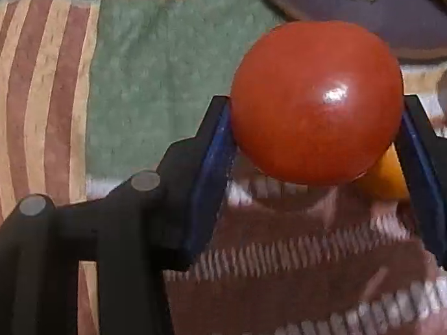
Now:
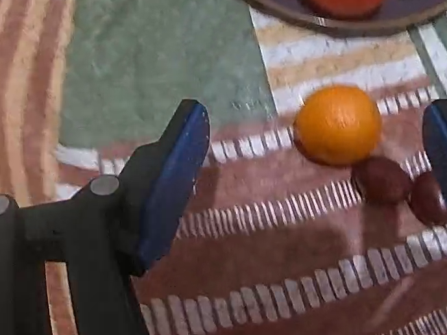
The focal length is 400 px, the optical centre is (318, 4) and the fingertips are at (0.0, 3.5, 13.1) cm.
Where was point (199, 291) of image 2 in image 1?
[243, 329]
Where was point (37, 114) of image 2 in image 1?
[60, 140]
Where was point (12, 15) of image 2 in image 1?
[30, 26]
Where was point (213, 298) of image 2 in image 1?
[257, 334]
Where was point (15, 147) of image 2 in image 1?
[35, 175]
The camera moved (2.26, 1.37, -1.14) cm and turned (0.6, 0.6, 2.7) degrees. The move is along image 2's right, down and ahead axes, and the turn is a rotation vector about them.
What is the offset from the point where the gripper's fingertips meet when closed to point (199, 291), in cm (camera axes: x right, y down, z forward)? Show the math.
In image 1: (243, 329)
Lens distortion: too large to triangulate
Depth by eye ~ 12.3 cm
Right of the camera ~ -4.7 cm
Down from the camera ~ 11.4 cm
Offset = (right, down, depth) - fingertips = (-4.7, 11.4, 12.3) - (0.0, 3.5, 13.1) = (-4.7, 7.9, -0.8) cm
Between the fingers? no
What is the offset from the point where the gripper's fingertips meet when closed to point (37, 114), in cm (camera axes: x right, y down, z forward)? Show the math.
In image 1: (60, 140)
Lens distortion: too large to triangulate
Depth by eye ~ 15.0 cm
Right of the camera ~ -13.4 cm
Down from the camera ~ 5.3 cm
Offset = (right, down, depth) - fingertips = (-13.4, 5.3, 15.0) - (0.0, 3.5, 13.1) = (-13.4, 1.8, 1.9) cm
Between the fingers? no
